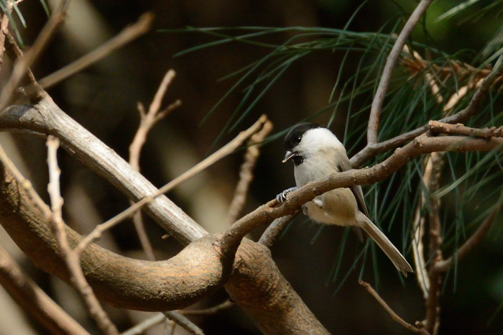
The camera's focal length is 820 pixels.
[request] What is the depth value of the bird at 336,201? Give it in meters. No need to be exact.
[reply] Its depth is about 0.45 m.
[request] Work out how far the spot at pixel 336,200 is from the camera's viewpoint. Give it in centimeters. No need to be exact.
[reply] Close to 45 cm.
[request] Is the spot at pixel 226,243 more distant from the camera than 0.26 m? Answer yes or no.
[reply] Yes.
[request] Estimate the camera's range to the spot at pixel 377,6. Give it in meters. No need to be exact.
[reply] The spot at pixel 377,6 sits about 0.60 m away.
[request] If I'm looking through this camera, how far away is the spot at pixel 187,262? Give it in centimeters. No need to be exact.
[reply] Maybe 34 cm.
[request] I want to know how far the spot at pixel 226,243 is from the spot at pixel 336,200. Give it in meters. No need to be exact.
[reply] 0.12 m
